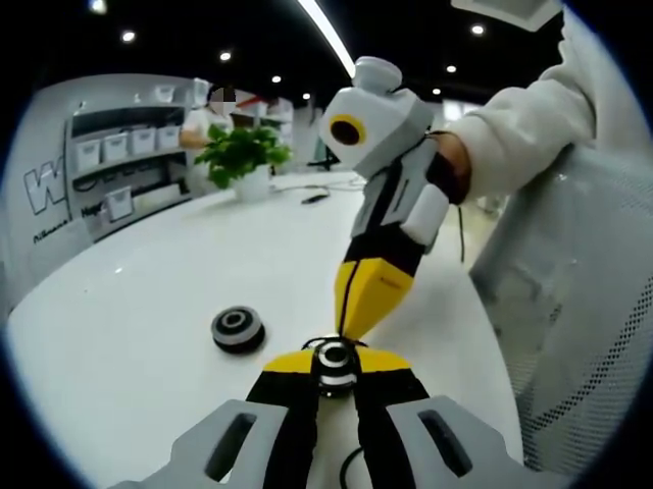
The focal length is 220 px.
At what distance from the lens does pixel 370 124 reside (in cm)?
12.6

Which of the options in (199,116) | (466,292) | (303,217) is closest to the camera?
(466,292)

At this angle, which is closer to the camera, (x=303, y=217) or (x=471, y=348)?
(x=471, y=348)

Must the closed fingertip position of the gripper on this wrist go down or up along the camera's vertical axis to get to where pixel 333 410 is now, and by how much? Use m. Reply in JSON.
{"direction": "down", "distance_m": 0.036}

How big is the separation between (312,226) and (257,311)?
0.803 feet

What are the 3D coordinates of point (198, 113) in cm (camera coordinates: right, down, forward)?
(-91.7, -93.9, 105.4)

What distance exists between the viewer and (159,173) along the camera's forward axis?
1905mm

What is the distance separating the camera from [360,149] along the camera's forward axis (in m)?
0.146

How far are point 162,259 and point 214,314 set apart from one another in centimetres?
23.9

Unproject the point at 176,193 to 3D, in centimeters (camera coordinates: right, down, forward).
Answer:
(-180.1, -66.1, 196.4)

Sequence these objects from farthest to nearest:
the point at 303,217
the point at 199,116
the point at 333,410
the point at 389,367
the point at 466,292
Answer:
the point at 199,116
the point at 303,217
the point at 466,292
the point at 333,410
the point at 389,367

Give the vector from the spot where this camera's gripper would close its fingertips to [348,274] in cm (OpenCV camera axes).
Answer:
(0.7, -4.3, 2.2)

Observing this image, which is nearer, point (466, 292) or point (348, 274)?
point (348, 274)

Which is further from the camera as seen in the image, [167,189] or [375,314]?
[167,189]

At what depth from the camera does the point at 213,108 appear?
1.142 meters

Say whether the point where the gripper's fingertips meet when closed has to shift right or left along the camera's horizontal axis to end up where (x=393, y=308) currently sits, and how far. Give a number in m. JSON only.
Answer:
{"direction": "right", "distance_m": 0.030}

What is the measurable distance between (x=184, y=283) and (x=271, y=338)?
0.167 meters

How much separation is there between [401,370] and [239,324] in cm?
11.9

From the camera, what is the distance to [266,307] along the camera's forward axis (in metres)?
0.196

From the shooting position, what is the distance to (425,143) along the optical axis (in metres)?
0.121

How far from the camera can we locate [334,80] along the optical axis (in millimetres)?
3764

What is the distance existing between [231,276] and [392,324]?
0.647 feet

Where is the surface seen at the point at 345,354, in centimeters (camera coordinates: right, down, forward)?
(0.8, 6.5, 12.4)

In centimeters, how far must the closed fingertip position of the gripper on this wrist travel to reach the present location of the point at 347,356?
1.0

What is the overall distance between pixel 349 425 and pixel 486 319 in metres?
0.149

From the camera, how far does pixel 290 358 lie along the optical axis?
0.094 meters

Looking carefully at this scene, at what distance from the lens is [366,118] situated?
4.86 inches
